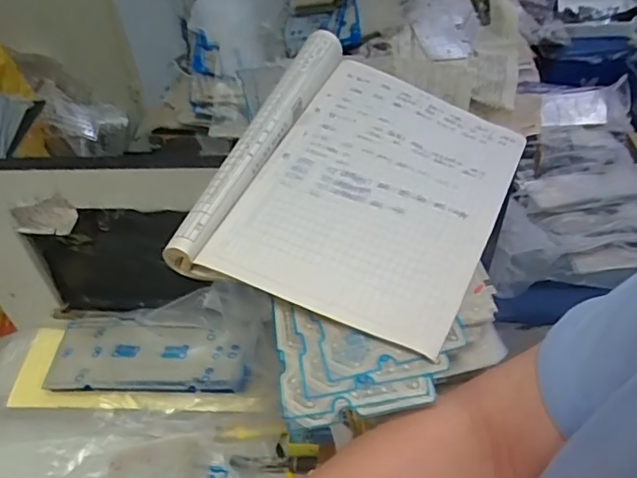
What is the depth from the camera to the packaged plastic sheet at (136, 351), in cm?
81.2
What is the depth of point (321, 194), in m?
0.446
